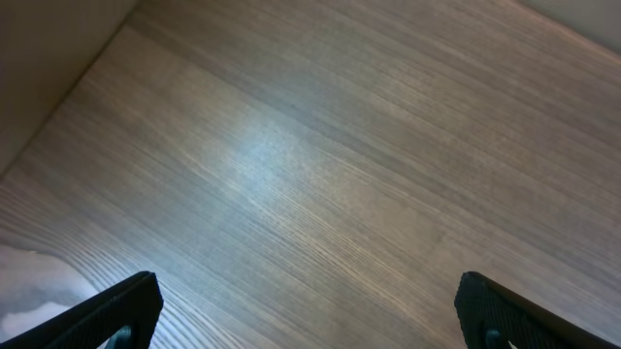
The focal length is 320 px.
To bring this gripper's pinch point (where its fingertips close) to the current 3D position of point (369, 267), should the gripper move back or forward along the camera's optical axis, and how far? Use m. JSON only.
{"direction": "forward", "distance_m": 0.243}

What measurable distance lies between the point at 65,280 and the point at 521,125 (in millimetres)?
549

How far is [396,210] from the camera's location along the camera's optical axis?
1.135 ft

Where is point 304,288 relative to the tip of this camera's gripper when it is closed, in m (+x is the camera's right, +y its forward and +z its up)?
(-0.006, 0.244, -0.088)

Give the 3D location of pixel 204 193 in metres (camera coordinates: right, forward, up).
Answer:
(-0.123, 0.363, -0.020)

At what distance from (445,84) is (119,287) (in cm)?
37.7

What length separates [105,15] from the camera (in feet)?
1.253

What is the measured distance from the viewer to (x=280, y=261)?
1.133 feet

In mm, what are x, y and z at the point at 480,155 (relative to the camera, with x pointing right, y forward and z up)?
(189, 349, 22)

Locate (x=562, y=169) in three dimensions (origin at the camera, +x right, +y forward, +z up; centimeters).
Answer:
(27.5, 34.1, 0.7)

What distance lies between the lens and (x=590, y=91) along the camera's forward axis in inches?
13.86

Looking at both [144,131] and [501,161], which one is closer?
[501,161]

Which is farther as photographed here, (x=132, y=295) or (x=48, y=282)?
(x=48, y=282)

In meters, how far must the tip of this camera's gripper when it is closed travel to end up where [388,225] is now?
0.264

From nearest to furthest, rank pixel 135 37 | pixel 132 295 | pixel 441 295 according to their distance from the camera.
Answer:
1. pixel 132 295
2. pixel 441 295
3. pixel 135 37

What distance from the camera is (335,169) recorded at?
35.8 centimetres

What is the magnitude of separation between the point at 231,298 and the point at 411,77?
0.324 metres

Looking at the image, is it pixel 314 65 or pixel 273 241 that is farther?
pixel 314 65

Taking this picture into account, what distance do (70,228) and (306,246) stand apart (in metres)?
0.279

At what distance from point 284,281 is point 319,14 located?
0.322 metres

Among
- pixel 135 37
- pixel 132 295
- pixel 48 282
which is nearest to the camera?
pixel 132 295

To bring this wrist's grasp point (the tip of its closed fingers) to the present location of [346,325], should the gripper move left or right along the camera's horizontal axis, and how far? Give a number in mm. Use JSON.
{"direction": "right", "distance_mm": 39}

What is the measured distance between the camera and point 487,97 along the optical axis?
0.359m

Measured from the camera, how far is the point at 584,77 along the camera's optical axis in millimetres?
355

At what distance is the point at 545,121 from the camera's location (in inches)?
13.78

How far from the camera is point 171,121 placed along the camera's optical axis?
1.245 ft

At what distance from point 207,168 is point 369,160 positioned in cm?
18.7
